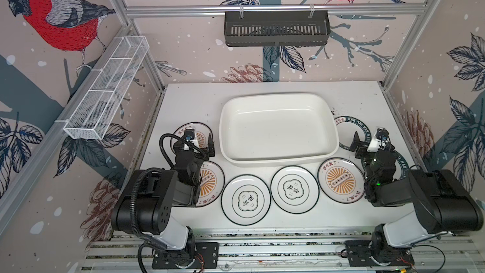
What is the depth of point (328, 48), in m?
1.119
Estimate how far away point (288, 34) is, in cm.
106.4
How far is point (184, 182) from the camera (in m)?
0.729
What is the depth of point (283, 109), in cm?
109.9
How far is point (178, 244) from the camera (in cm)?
61.8
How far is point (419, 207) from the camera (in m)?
0.488
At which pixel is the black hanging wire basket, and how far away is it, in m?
(241, 28), 0.954 m
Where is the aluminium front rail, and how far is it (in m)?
(317, 250), 0.763 m
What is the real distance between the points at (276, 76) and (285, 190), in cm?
59.1
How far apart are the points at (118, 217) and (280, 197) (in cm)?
54.9
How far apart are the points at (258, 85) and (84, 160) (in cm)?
80.0
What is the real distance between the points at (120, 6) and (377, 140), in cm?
106.1
